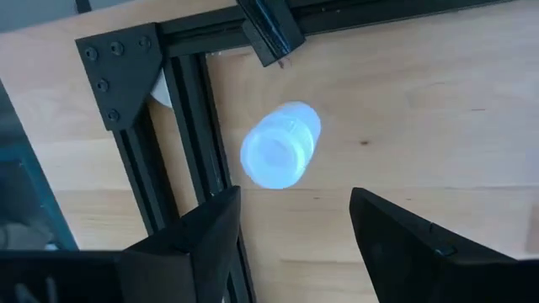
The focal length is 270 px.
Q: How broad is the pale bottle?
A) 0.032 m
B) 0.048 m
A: A
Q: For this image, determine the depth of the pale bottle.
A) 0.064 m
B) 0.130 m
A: B
